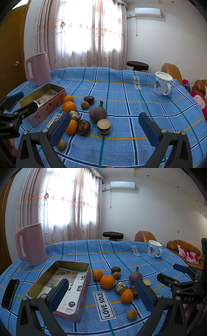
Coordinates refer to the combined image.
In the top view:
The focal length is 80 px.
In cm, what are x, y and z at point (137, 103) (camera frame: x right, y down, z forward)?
(13.1, 7.3, 28.8)

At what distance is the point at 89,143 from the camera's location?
0.506ft

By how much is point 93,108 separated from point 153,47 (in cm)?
251.4

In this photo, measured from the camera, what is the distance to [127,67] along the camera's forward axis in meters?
2.50

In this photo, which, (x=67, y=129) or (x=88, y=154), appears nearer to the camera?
(x=88, y=154)

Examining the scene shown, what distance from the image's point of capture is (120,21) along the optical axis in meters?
1.77

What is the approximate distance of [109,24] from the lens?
5.124ft

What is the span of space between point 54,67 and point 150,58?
240.7 centimetres

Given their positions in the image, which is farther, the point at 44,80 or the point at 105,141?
the point at 44,80

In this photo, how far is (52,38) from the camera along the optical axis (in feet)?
2.75

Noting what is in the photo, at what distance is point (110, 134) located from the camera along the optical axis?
17.9 centimetres

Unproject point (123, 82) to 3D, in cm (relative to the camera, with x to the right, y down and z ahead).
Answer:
(10.9, -0.8, 44.0)

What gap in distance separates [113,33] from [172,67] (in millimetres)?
1566

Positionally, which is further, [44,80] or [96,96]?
[44,80]

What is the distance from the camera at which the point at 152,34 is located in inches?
68.60

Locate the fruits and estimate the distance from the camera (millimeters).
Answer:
(98, 114), 198 millimeters

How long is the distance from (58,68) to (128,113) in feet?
3.82

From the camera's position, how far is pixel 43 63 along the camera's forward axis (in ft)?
1.35
